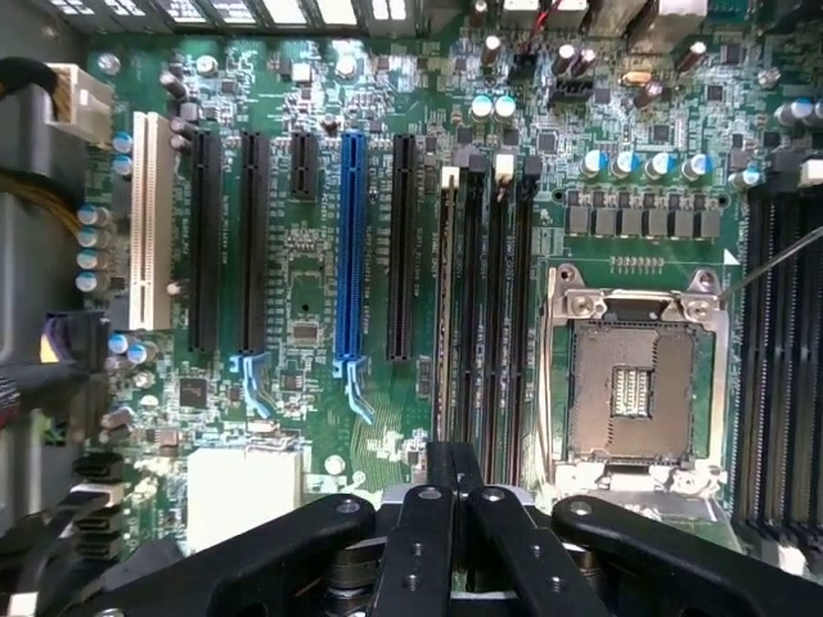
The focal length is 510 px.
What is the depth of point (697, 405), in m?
0.21
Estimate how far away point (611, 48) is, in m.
0.20
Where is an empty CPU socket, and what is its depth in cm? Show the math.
Pixel: (633, 373)
Edge pixels: (629, 463), (634, 323)
Size in the image = sqrt((634 - 629)^2 + (463 - 323)^2) = 140 px
Physical size: about 5.8 cm
Depth = focal length * physical size / size in the image = 510 * 5.8 / 140 = 21.1 cm
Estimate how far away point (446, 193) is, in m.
0.20
